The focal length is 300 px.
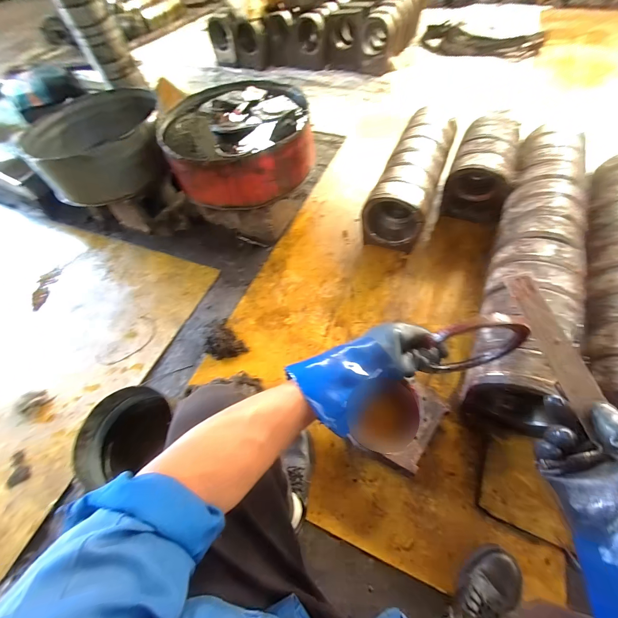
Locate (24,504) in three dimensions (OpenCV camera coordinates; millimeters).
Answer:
(-688, 474, 724)

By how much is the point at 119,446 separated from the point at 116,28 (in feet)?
5.726

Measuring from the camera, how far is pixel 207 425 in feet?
1.061

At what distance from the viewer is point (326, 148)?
59.46 inches

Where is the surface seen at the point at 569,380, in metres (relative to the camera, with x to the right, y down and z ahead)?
(0.306, 0.084, 0.351)

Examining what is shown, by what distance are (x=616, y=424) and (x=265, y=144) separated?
101.5 cm

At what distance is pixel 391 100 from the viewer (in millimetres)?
1796

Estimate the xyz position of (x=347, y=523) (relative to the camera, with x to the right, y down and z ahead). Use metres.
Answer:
(0.090, 0.499, 0.696)

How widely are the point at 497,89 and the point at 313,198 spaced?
152.6cm

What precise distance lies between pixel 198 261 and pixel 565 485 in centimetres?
119.4

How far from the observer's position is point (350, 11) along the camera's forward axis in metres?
1.819

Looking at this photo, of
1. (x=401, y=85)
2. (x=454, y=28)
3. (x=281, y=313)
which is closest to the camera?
(x=281, y=313)

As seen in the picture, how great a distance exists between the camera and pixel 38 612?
16.8 centimetres

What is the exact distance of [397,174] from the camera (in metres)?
1.068

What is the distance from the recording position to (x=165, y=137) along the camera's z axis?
104.7 centimetres

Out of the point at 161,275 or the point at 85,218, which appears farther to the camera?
the point at 85,218

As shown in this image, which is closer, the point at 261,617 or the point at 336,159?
the point at 261,617

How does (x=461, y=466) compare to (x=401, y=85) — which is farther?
(x=401, y=85)

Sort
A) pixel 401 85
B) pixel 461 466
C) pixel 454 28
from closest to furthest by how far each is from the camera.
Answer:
pixel 461 466
pixel 401 85
pixel 454 28

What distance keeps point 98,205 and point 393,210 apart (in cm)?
118.1

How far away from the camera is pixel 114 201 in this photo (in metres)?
1.219

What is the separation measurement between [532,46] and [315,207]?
1.871m

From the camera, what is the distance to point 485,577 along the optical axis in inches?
23.07
